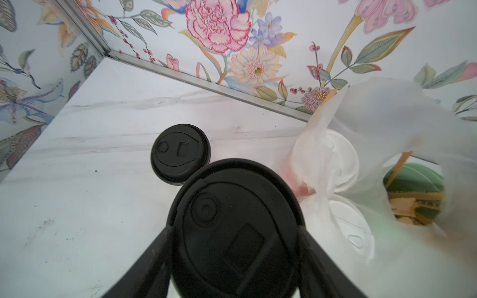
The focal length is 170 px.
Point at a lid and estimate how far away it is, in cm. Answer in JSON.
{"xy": [236, 216], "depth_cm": 8.3}
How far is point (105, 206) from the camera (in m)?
0.39
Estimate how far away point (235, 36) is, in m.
0.38
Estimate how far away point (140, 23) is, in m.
0.45
